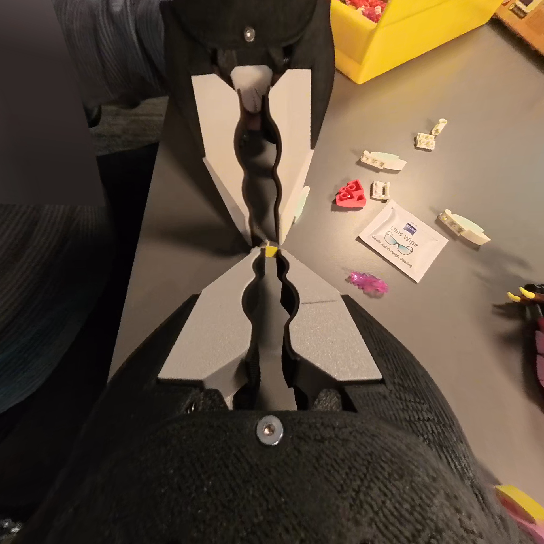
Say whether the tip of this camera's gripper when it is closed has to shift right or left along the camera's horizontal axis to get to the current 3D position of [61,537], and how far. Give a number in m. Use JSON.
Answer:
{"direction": "left", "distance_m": 0.034}

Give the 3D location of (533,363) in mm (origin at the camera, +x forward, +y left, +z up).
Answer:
(151, -173, -60)

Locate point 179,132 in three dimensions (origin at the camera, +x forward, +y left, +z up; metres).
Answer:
(0.211, 0.086, 0.129)

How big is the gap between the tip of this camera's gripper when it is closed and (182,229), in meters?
0.073

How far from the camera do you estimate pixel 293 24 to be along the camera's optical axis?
0.388 ft

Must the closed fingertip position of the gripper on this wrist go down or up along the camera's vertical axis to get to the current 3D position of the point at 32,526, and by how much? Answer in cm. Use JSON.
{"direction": "down", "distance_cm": 5.9}

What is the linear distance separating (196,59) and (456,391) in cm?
24.5

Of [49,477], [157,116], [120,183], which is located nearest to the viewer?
[49,477]

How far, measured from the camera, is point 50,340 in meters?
0.191

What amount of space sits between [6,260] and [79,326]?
0.260 ft

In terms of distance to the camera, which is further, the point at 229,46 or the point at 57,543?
the point at 229,46

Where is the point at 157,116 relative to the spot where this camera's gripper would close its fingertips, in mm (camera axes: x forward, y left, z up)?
(1013, 585, 782)

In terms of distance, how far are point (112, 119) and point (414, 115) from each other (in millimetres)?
1440

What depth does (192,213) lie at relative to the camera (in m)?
0.180

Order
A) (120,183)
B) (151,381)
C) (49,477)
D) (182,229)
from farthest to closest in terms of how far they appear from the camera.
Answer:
(120,183) → (49,477) → (182,229) → (151,381)

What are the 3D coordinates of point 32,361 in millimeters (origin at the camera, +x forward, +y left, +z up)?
(182, 191, -72)

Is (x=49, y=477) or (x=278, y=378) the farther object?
(x=49, y=477)

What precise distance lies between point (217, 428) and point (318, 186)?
0.190 m

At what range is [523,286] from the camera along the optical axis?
0.172 meters

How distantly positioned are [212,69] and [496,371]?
0.824 ft

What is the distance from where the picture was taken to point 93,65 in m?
0.201

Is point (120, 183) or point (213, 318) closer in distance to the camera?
point (213, 318)

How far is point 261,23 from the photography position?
117mm

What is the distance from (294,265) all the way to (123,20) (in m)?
0.238

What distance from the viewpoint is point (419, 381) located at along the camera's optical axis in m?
0.064

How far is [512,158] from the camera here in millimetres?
224

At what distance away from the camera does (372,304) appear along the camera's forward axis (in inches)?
6.31
